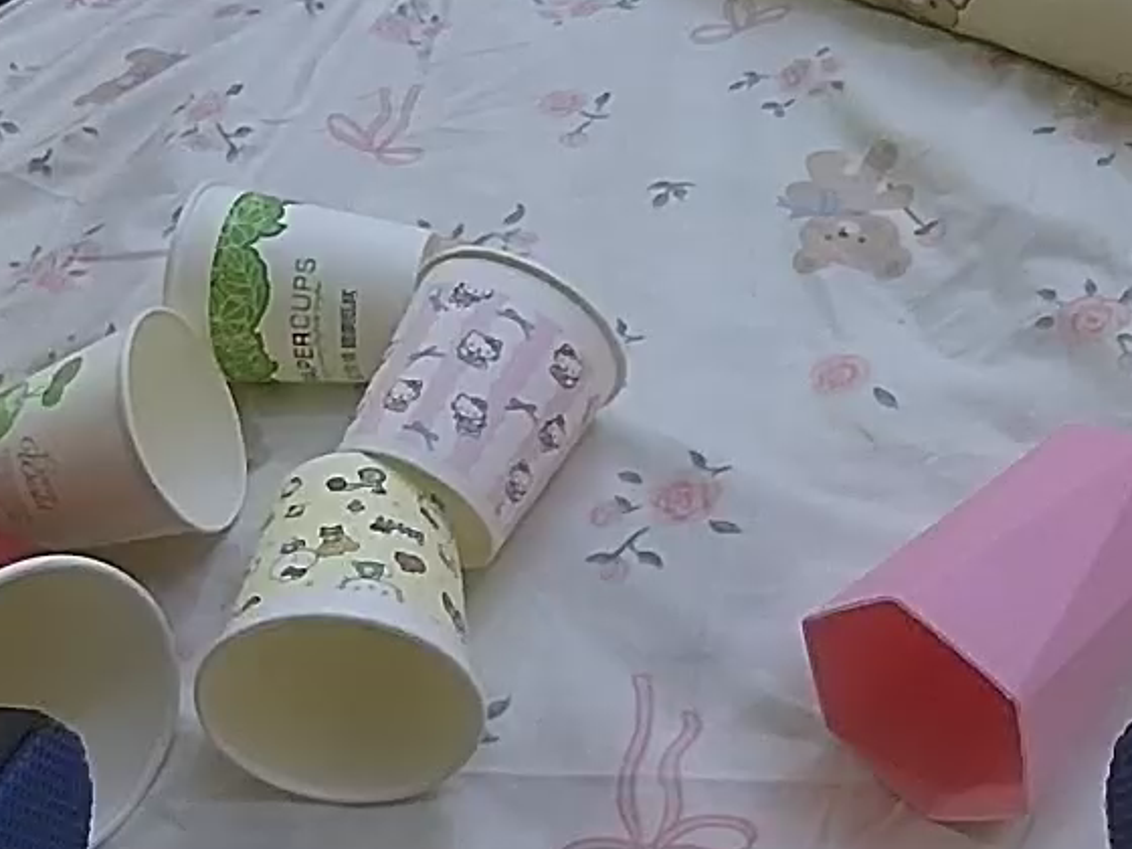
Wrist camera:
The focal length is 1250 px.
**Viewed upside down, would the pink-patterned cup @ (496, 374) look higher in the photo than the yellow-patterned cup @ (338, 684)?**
no

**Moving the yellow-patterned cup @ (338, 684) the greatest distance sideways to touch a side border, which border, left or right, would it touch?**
right

